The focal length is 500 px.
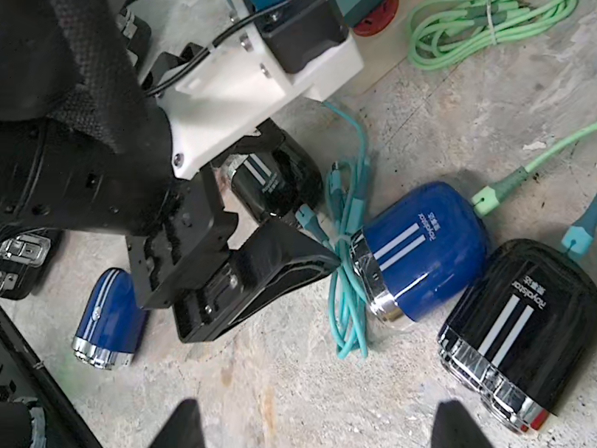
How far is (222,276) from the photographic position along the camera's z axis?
0.761ft

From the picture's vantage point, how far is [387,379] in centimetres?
28.3

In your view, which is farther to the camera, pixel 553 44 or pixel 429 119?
pixel 429 119

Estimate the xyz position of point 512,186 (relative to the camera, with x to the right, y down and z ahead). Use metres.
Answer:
(0.108, -0.019, 0.247)

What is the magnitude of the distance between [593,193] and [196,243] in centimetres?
19.0

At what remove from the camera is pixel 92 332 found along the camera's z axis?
405 millimetres

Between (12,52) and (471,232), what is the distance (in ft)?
0.680

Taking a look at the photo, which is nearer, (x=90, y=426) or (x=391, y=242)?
(x=391, y=242)

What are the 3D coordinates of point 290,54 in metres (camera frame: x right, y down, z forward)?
(-0.003, -0.066, 0.198)

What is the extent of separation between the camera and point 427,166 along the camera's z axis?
0.973 ft

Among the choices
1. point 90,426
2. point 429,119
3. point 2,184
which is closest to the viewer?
point 2,184

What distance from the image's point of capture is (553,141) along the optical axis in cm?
25.6

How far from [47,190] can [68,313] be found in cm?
33.4

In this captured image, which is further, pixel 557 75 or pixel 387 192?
pixel 387 192

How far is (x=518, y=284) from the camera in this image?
22.3cm

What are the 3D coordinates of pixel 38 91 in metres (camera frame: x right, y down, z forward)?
(-0.082, -0.040, 0.156)

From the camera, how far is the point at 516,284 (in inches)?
8.81

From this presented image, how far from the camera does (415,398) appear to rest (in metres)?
0.271

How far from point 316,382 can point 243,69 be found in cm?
18.4

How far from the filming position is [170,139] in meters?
0.215

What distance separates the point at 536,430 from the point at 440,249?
8.0cm

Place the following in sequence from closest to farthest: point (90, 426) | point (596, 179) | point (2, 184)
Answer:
point (2, 184), point (596, 179), point (90, 426)
